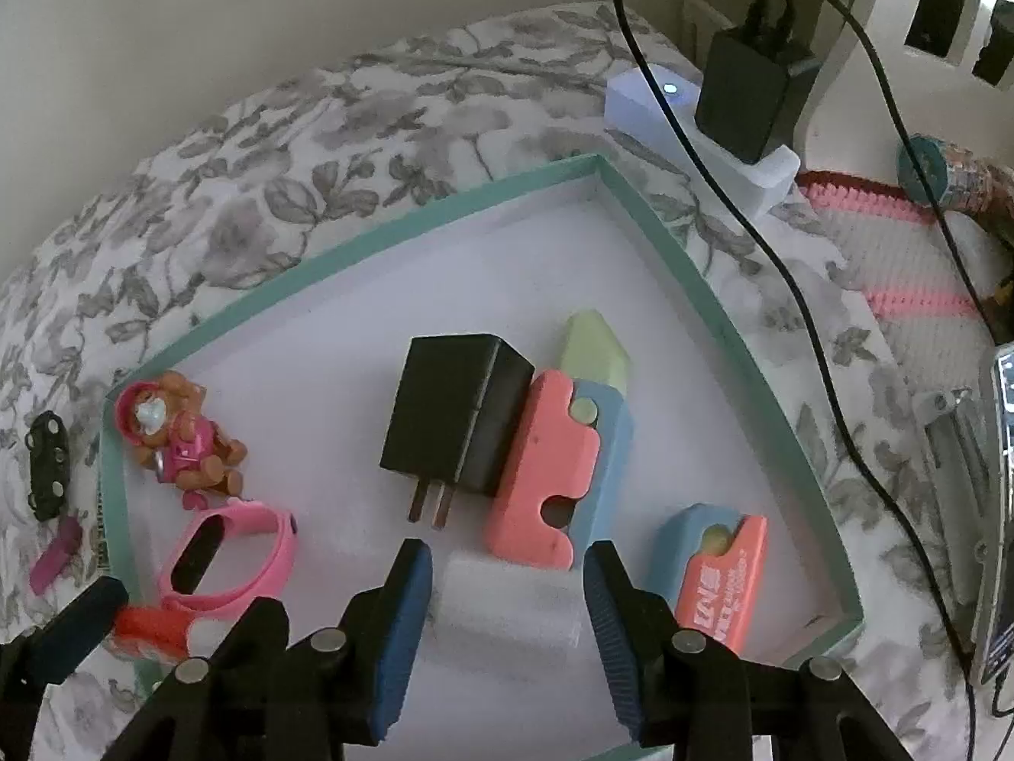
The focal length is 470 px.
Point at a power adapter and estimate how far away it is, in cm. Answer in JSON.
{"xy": [462, 391], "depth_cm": 16.2}
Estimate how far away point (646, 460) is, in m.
0.18
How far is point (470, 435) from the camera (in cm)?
15.8
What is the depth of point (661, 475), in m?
0.17
